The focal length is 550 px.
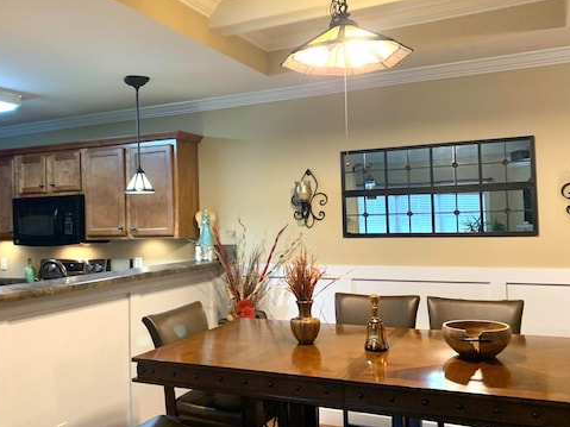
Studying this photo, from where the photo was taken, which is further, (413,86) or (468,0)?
(413,86)

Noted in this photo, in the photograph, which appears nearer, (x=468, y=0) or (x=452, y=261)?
(x=468, y=0)

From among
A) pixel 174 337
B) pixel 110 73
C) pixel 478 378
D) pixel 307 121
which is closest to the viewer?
pixel 478 378

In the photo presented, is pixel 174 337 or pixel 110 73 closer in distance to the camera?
pixel 174 337

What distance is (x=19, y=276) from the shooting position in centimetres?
520

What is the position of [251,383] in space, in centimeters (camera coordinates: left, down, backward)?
(13, 65, -209)

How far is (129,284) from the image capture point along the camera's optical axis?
322 cm

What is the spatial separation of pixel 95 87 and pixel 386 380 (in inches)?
114

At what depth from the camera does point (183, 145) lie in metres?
4.25

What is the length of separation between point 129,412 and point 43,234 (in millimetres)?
2037

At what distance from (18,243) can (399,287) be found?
3.30 m

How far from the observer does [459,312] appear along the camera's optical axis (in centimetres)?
286

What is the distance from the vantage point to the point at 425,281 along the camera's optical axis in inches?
145

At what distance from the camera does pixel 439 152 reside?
12.1 ft

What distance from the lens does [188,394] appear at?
2.67 metres

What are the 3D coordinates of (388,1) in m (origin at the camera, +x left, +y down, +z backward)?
(-0.55, -1.14, -2.95)

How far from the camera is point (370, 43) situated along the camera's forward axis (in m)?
2.28

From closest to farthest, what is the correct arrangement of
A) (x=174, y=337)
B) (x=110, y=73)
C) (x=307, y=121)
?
(x=174, y=337), (x=110, y=73), (x=307, y=121)

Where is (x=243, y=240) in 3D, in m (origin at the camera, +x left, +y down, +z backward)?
(0.33, 0.21, -4.26)

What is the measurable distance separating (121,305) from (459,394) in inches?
81.6

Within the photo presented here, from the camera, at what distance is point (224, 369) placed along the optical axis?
6.98 ft

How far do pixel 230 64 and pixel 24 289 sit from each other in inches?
71.5

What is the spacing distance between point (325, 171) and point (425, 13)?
4.19 feet
